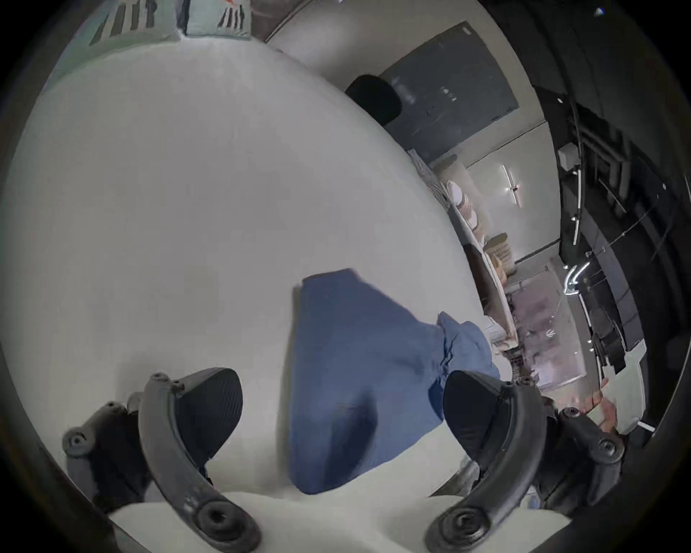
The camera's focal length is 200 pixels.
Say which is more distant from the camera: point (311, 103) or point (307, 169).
Point (311, 103).

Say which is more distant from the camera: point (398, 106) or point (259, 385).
Point (398, 106).

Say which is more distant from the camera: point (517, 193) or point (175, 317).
Point (517, 193).

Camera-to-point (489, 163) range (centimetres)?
238.7 centimeters.

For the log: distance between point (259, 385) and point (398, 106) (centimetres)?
203.4 centimeters.

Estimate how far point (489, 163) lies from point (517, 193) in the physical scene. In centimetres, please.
98.2 centimeters.

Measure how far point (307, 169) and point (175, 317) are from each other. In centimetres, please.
22.3 centimeters.

